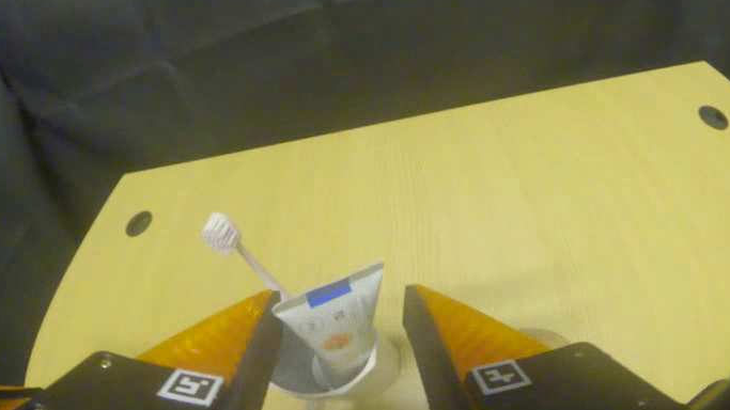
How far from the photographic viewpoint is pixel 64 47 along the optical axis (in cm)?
40.0

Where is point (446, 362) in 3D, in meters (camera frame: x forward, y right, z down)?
(0.095, 0.026, 0.054)

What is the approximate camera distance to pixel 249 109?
1.710 ft

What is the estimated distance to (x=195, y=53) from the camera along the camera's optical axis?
17.43 inches

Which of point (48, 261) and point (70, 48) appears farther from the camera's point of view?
point (48, 261)

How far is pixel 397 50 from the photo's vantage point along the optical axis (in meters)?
0.429

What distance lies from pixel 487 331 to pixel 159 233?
0.415 meters

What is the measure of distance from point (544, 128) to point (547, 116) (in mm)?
31

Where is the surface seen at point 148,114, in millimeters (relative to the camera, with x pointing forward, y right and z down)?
(534, -393, -181)

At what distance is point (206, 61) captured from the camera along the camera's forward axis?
454 mm

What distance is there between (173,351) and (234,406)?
0.110 ft

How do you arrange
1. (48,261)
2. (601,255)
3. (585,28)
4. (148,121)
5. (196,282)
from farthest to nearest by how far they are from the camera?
(48,261) → (148,121) → (585,28) → (196,282) → (601,255)

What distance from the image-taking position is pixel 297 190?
1.308ft

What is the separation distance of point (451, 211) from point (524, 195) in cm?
7.3

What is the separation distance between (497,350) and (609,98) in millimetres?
459

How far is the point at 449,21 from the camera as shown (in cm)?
38.9

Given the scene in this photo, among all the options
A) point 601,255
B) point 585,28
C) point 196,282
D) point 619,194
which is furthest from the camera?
point 585,28

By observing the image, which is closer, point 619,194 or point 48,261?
point 619,194

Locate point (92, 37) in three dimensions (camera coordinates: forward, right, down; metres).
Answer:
(0.401, -0.462, -0.317)

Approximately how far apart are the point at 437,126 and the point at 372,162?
10.7 centimetres

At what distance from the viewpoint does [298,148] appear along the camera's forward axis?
0.466m

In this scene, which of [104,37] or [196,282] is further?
[104,37]

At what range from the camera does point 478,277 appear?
26.3 cm
